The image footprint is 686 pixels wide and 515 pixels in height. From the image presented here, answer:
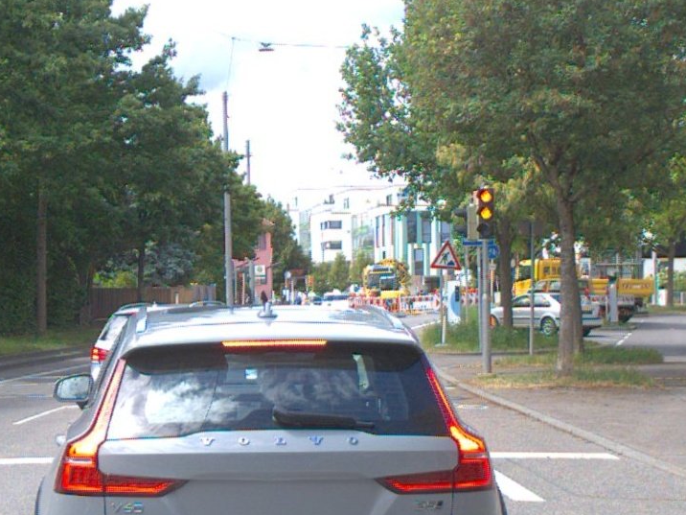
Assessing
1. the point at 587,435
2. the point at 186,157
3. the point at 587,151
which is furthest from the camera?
the point at 186,157

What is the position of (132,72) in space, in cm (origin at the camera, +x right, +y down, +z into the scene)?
(-664, -556, 4862)

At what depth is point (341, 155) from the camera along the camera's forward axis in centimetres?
4244

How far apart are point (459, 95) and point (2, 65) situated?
13092 mm

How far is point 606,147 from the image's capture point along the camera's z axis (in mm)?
27480

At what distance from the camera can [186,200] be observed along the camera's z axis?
59014 millimetres

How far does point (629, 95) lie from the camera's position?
23231 millimetres

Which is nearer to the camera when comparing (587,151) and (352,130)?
(587,151)

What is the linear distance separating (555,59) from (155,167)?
90.8 feet

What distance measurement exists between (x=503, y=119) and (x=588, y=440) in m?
7.95

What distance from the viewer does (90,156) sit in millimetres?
54790

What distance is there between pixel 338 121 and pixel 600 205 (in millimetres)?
17554

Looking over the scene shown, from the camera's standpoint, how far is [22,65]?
3372 centimetres

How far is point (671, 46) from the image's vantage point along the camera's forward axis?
2371 centimetres

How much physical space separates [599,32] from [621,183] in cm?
438

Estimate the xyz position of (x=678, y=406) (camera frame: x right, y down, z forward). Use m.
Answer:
(4.38, 1.87, 20.93)

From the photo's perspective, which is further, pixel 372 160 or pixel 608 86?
pixel 372 160

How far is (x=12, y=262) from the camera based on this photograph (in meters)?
57.0

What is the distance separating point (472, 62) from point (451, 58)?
2.14 feet

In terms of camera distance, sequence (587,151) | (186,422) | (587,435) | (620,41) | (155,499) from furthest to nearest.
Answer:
(587,151), (620,41), (587,435), (186,422), (155,499)

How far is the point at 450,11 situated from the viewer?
24.7 meters

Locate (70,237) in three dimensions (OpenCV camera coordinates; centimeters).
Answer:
(-950, -67, 5331)

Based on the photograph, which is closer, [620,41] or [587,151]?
[620,41]
